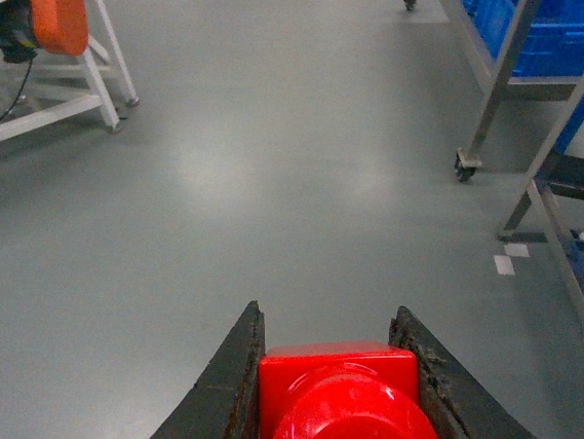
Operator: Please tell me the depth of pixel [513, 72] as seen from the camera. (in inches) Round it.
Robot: 47 in from the camera.
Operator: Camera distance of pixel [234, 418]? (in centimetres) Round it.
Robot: 6 cm.
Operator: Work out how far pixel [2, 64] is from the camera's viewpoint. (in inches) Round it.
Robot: Roughly 69 in.
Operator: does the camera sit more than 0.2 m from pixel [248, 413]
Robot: no
